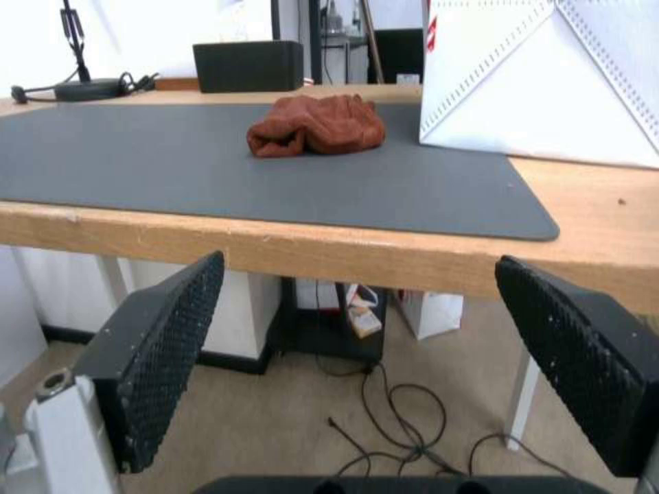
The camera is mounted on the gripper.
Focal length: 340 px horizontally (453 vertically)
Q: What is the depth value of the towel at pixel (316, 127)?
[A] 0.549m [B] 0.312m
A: B
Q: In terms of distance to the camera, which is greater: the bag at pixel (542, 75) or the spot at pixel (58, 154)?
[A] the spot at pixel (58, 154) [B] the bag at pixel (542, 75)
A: A
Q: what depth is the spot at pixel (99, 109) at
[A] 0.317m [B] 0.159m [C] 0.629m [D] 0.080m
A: C
